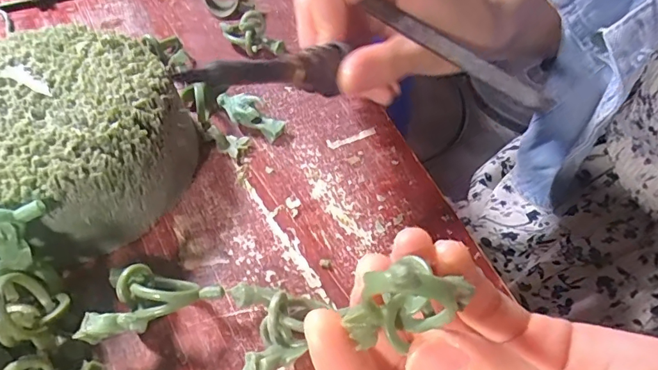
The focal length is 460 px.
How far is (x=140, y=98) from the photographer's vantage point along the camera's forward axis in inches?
7.47

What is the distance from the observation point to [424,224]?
215 mm

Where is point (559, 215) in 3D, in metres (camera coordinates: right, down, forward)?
(0.181, 0.024, 0.361)

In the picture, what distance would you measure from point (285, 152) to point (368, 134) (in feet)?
0.155

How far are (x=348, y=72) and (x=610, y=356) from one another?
0.454 feet

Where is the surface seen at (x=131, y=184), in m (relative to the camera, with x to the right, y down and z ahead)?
(-0.079, 0.000, 0.185)

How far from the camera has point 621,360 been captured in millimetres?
141

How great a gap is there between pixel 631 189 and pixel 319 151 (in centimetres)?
21.0

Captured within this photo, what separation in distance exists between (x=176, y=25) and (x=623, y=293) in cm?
33.6

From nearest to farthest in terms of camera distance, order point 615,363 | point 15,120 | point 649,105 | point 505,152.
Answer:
point 615,363 < point 15,120 < point 649,105 < point 505,152

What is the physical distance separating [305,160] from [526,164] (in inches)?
9.20

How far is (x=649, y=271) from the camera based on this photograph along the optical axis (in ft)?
0.960

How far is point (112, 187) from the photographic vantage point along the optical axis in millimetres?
180

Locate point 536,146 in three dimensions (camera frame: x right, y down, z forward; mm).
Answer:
(168, -31, 372)

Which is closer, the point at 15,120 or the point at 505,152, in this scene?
the point at 15,120

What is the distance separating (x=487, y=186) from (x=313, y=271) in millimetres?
289

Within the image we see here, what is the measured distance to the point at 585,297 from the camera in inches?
12.21

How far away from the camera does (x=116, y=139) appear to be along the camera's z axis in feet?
0.588

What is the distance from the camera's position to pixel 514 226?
0.381 meters

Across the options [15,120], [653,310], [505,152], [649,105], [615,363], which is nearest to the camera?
[615,363]

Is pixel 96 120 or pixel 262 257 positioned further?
pixel 262 257

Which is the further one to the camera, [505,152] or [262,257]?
[505,152]

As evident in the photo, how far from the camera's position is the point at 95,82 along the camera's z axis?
194mm
